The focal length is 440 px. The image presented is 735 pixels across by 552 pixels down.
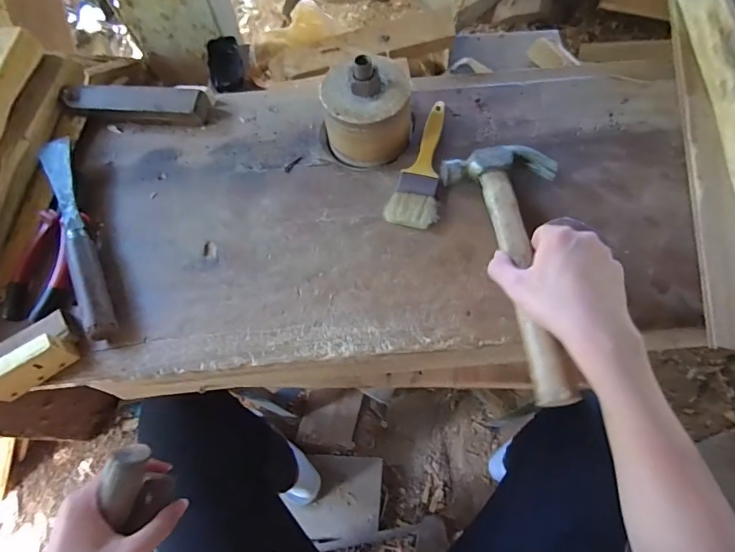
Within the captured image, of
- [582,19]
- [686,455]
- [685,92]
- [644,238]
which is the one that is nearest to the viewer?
[686,455]

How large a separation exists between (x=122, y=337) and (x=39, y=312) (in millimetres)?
98

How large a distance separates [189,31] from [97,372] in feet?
1.977

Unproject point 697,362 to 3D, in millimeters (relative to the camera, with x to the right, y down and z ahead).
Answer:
(841, 221, 1119)

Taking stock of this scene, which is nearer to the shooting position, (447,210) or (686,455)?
(686,455)

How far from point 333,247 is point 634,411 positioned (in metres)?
0.320

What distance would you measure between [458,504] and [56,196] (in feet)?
3.297

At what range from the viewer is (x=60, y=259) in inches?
19.22

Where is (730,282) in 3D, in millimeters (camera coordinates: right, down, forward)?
(349, 7, 423)

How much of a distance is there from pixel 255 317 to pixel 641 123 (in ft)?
1.656

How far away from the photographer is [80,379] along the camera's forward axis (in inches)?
17.95

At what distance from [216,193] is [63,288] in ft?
0.645

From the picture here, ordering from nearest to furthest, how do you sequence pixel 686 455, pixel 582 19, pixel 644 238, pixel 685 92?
pixel 686 455 < pixel 644 238 < pixel 685 92 < pixel 582 19

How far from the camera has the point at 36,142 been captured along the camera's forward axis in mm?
556

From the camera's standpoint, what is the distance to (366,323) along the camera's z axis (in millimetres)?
454

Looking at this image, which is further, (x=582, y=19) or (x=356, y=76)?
(x=582, y=19)

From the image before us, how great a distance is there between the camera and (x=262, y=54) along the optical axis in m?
0.753

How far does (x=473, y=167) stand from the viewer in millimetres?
484

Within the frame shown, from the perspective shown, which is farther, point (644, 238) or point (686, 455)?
point (644, 238)

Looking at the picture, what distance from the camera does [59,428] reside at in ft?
3.514

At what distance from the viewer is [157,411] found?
0.651 m

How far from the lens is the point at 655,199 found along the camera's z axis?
1.581ft

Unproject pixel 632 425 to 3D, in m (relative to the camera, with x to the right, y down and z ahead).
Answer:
(0.206, 0.117, 0.341)
